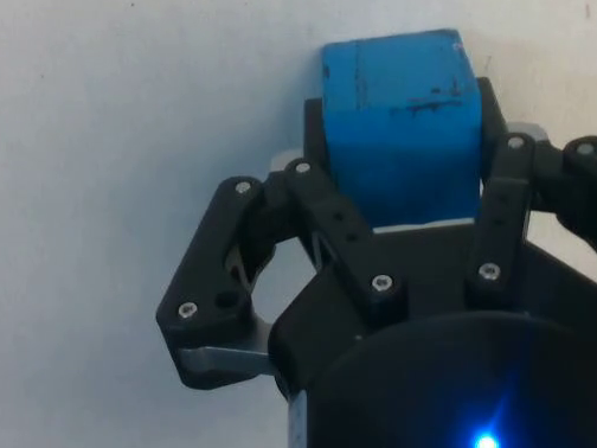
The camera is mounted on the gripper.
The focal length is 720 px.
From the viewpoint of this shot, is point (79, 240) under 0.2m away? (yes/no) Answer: no
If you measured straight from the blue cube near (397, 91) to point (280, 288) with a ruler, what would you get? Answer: 0.139m
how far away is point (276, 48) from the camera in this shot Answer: 0.265m
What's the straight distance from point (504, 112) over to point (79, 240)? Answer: 0.191m
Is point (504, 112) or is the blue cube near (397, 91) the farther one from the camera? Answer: point (504, 112)
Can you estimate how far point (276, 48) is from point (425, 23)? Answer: 0.055m
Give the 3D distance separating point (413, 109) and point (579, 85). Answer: 0.087m
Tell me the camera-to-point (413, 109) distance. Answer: 0.221m
